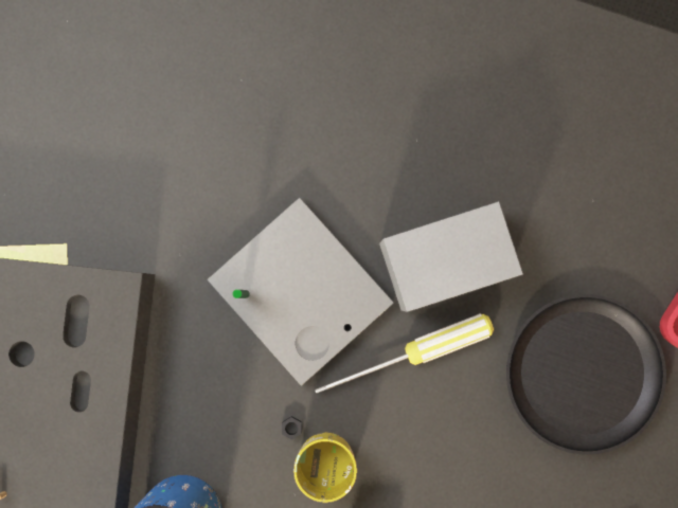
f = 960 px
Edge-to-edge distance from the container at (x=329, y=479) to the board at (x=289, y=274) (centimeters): 4 cm
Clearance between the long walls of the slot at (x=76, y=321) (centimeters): 2 cm
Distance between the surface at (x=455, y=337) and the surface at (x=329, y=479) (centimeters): 16 cm
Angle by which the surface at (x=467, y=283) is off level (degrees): 0 deg
